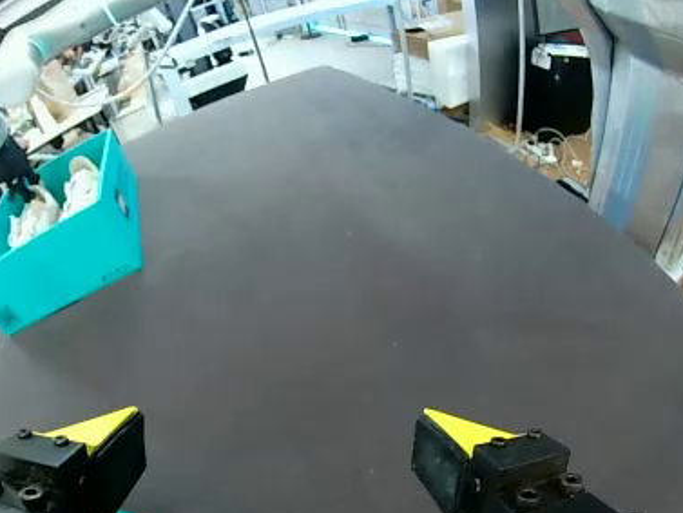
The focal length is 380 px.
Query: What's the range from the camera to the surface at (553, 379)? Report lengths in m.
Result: Looks like 0.33 metres.
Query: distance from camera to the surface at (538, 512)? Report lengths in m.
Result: Looks like 0.05 metres.
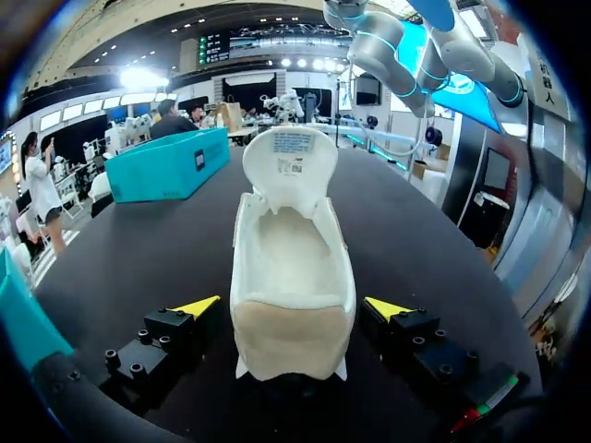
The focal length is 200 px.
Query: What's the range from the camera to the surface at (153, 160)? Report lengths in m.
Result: Looks like 0.36 metres.
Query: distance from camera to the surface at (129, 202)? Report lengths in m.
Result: Looks like 0.41 metres.
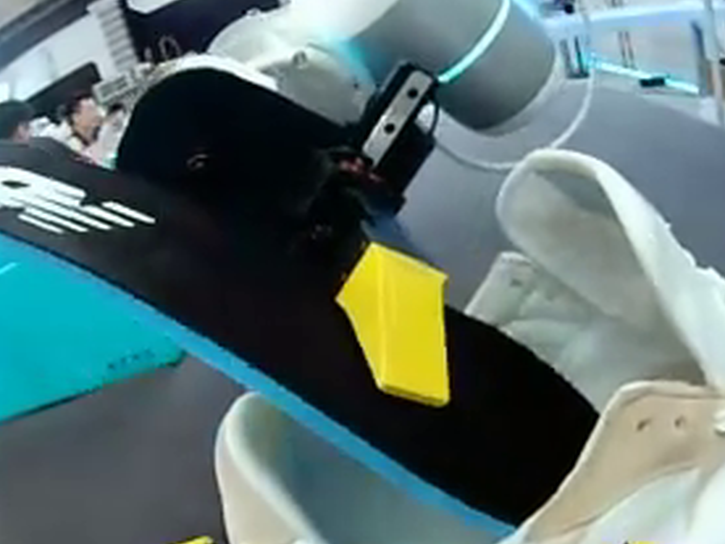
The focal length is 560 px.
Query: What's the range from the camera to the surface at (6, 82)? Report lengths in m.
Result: Looks like 5.76 metres.
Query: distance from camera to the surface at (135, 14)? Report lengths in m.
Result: Looks like 5.73 metres.
